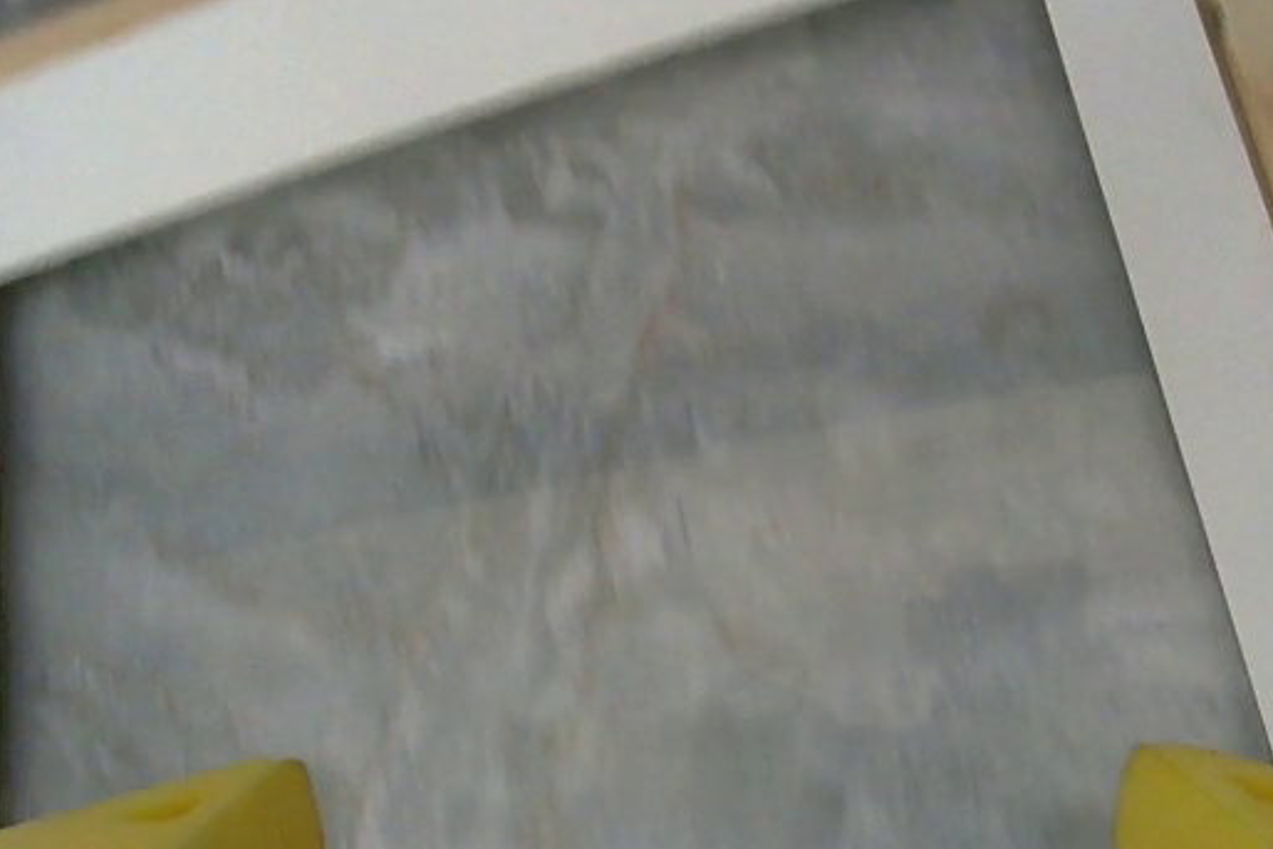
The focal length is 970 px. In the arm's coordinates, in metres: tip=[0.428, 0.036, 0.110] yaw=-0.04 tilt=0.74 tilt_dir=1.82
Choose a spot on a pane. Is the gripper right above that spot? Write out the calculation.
Pane: pixel (650, 469)
Going straight down, the gripper lands at: (839, 746)
Offset right in the picture ≈ -0.036 m
Offset up in the picture ≈ 0.055 m
Picture right, in the arm's axes = (cos(yaw), sin(yaw)) = (cos(-0.04), sin(-0.04)) = (0.999, -0.040)
Picture up, in the arm's axes = (-sin(yaw), cos(yaw)) = (0.040, 0.999)
Move = offset right × picture right + offset up × picture up = -0.036 × (0.999, -0.040) + 0.055 × (0.040, 0.999) = (-0.034, 0.056) m
Goal = tip + move = (0.428, 0.036) + (-0.034, 0.056) = (0.394, 0.092) m
Length of the move = √((-0.034)² + 0.056²) = 0.066 m
Lined up (within 0.02 m)? 0.066 ≥ 0.02, so no
